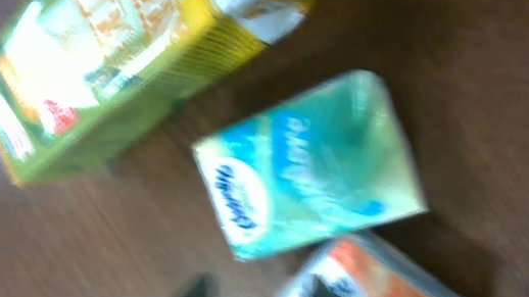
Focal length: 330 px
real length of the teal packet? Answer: 76mm
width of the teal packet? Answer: 52mm
